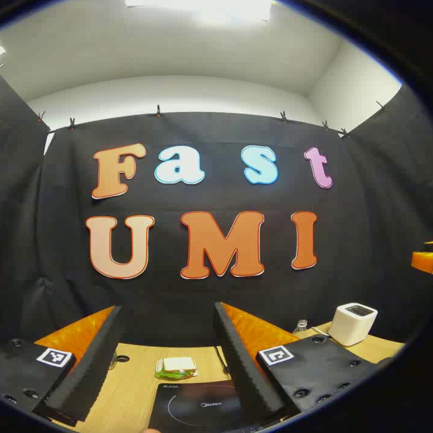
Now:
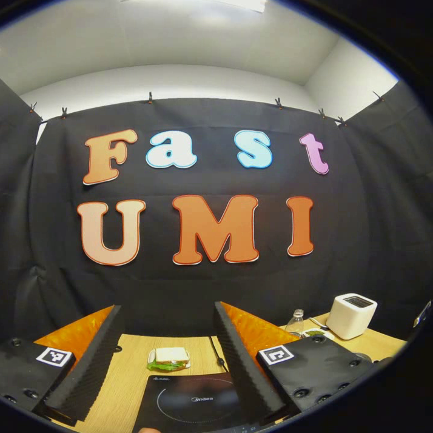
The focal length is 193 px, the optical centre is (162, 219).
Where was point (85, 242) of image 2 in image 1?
[94, 256]
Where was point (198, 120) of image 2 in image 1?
[205, 135]
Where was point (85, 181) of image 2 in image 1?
[94, 194]
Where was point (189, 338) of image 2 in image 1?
[196, 348]
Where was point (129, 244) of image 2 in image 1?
[137, 258]
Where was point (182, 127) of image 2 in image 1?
[190, 142]
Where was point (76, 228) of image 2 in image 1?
[84, 242]
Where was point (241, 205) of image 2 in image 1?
[248, 221]
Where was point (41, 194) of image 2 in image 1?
[49, 206]
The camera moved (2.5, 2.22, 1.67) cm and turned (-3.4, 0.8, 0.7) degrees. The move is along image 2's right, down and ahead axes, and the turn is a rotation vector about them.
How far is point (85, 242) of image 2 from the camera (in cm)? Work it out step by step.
In image 1: (94, 256)
Lens distortion: too large to triangulate
Depth ≈ 80.7 cm
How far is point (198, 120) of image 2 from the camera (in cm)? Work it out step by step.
In image 1: (205, 135)
Lens distortion: too large to triangulate
Depth ≈ 84.7 cm
